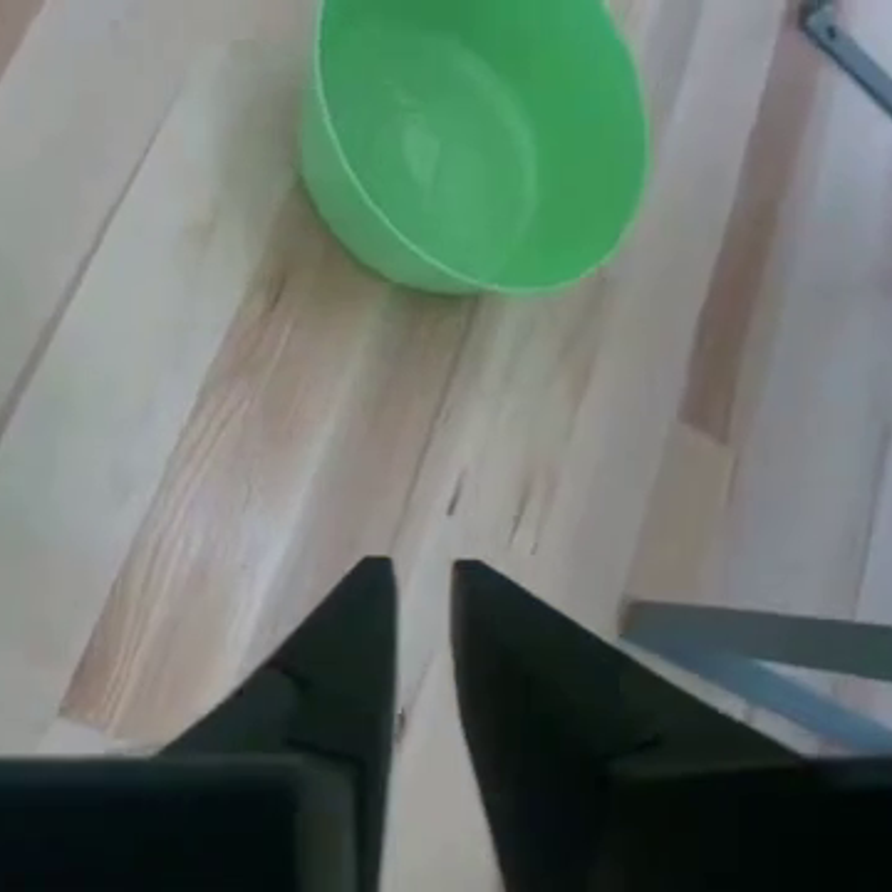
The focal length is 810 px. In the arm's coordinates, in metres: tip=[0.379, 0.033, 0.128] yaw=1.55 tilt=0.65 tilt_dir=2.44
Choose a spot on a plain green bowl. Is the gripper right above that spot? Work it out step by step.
Plain green bowl: at (476, 132)
Spot straight below the gripper: (178, 576)
Error right in the image ≈ 0.098 m
Error up in the image ≈ 0.155 m
Image right, in the arm's axes = (cos(yaw), sin(yaw)) = (cos(1.55), sin(1.55)) = (0.021, 1.000)
Image up, in the arm's axes = (-sin(yaw), cos(yaw)) = (-1.000, 0.021)
Move = error right × image right + error up × image up = 0.098 × (0.021, 1.000) + 0.155 × (-1.000, 0.021) = (-0.153, 0.101) m
Goal = tip + move = (0.379, 0.033) + (-0.153, 0.101) = (0.226, 0.134) m
Distance to move = √((-0.153)² + 0.101²) = 0.183 m
Lined up (within 0.02 m)? 0.183 ≥ 0.02, so no
